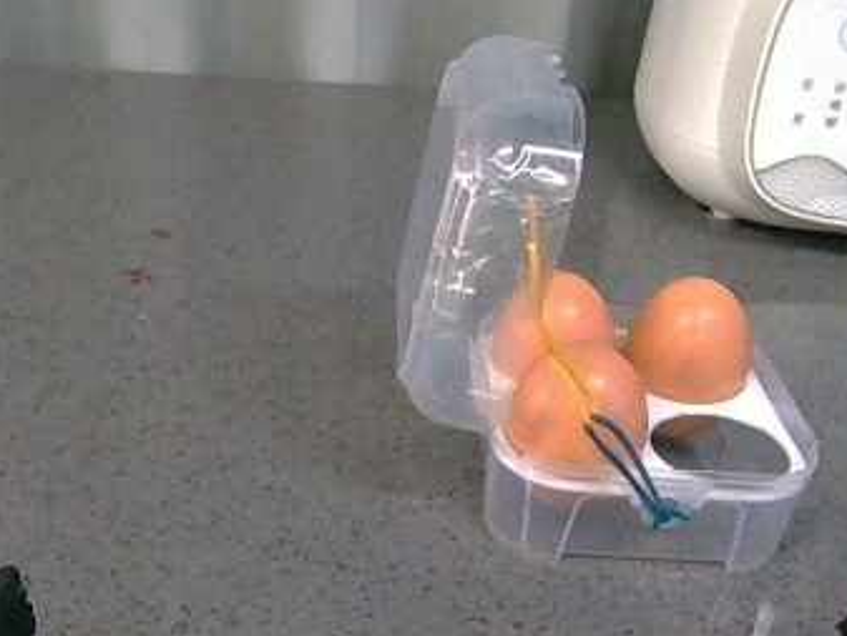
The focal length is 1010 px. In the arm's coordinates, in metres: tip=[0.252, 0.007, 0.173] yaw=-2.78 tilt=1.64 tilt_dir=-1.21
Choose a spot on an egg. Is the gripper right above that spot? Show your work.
Egg: pixel (571, 305)
Going straight down, the gripper lands: below the picture
Offset right in the picture ≈ 0.065 m
Offset up in the picture ≈ 0.223 m
Picture right, in the arm's axes = (cos(yaw), sin(yaw)) = (cos(-2.78), sin(-2.78)) = (-0.935, -0.354)
Picture up, in the arm's axes = (-sin(yaw), cos(yaw)) = (0.354, -0.935)
Move = offset right × picture right + offset up × picture up = 0.065 × (-0.935, -0.354) + 0.223 × (0.354, -0.935) = (0.018, -0.232) m
New position = tip + move = (0.252, 0.007) + (0.018, -0.232) = (0.270, -0.225) m
Length of the move = √(0.018² + (-0.232)²) = 0.233 m
Lined up (within 0.02 m)? 0.233 ≥ 0.02, so no
